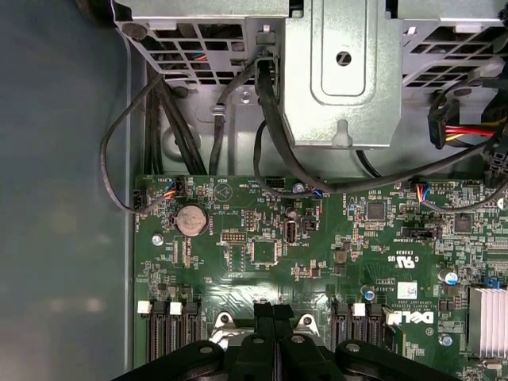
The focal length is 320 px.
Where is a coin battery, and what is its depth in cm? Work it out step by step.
Location: (190, 220)
Endpoints: (180, 207), (203, 231)
Size in the image = sqrt((203 - 180)^2 + (231 - 207)^2) = 33 px
Actual size: about 2.2 cm
Distance = focal length * actual size / size in the image = 320 * 2.2 / 33 = 21.3 cm
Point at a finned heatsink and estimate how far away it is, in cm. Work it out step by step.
Location: (486, 321)
Endpoints: (488, 288), (488, 356)
Size in the image = 356 - 288 = 68 px
Actual size: about 4.5 cm
Distance = focal length * actual size / size in the image = 320 * 4.5 / 68 = 21.2 cm
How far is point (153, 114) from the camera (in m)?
0.225
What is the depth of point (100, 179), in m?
0.172
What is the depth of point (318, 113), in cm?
12.7
